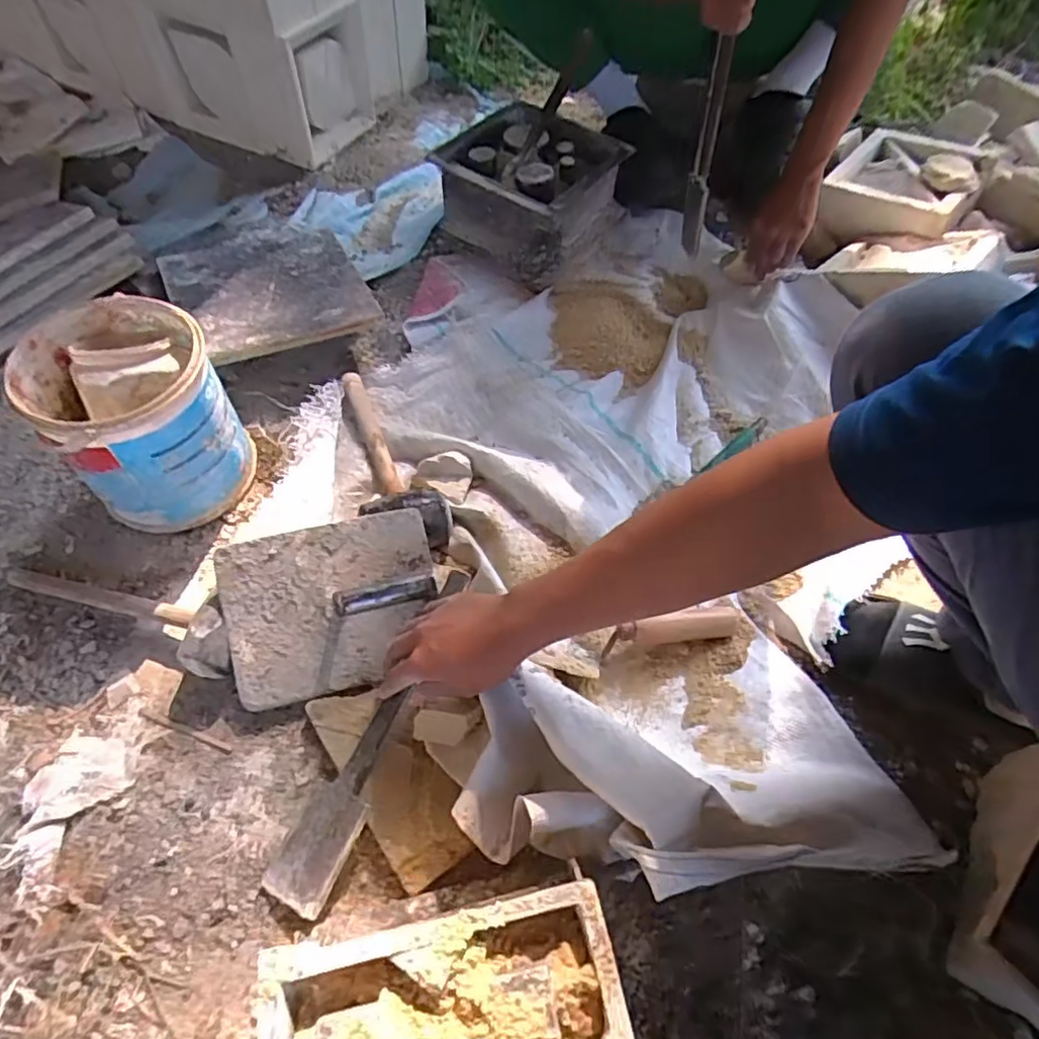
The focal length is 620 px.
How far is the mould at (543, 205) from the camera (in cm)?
102.8
